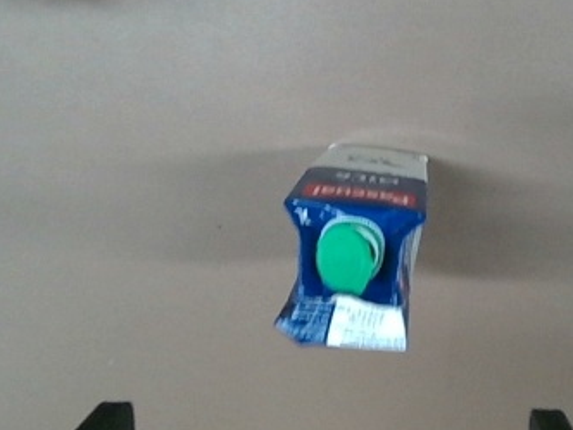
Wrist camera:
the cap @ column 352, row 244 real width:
3.1 cm
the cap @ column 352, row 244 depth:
31.7 cm
